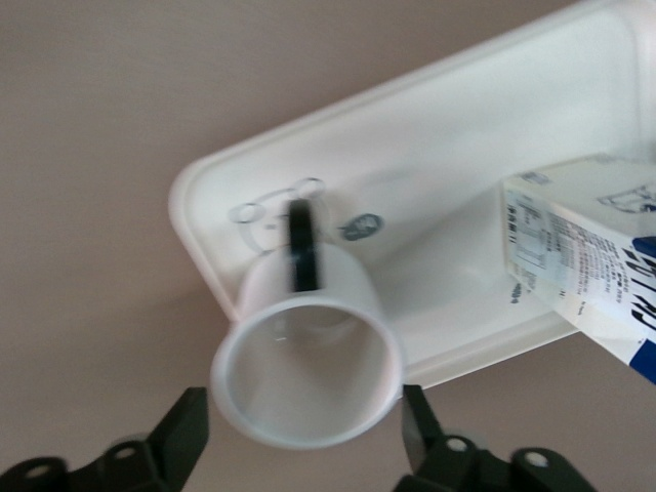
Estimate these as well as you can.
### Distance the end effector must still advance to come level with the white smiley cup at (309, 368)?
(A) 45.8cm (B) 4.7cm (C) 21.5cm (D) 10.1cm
D

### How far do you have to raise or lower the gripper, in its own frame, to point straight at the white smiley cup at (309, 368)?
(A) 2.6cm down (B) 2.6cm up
A

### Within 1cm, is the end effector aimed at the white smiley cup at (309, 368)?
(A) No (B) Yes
A

